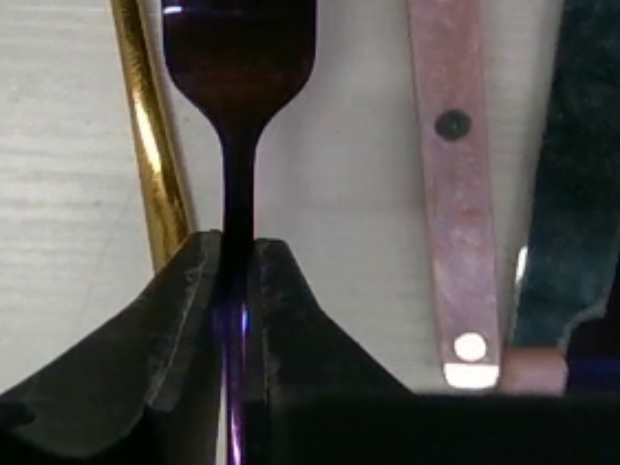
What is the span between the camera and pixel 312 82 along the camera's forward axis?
14.9 centimetres

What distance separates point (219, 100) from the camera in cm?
13.3

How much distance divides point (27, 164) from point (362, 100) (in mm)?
63

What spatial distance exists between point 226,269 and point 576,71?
0.226 ft

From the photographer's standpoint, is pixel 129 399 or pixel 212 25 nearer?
pixel 129 399

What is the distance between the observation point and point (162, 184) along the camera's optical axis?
157mm

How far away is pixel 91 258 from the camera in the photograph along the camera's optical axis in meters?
0.166

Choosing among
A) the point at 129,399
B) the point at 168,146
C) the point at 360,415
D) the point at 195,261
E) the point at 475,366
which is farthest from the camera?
the point at 475,366

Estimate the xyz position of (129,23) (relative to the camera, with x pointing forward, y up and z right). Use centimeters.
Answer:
(14.3, 3.6, -3.1)

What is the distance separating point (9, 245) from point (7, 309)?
1.5 cm

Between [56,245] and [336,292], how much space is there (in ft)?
0.180

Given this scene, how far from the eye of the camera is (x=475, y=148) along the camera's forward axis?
0.494 ft

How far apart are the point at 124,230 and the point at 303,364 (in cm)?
8.3

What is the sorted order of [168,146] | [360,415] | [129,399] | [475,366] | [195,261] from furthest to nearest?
1. [475,366]
2. [168,146]
3. [195,261]
4. [129,399]
5. [360,415]

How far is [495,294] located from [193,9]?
0.079 meters

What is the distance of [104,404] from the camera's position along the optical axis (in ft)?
0.248

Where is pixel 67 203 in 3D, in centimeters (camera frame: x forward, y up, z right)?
(16.1, 0.6, -4.6)

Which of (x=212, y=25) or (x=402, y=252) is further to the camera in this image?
(x=402, y=252)

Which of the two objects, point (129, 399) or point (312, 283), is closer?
point (129, 399)

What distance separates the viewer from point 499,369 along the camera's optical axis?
17.4 cm

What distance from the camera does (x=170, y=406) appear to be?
0.296 ft

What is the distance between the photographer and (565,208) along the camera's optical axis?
160mm

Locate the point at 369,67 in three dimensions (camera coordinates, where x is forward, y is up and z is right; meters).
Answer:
(0.149, 0.029, 0.010)
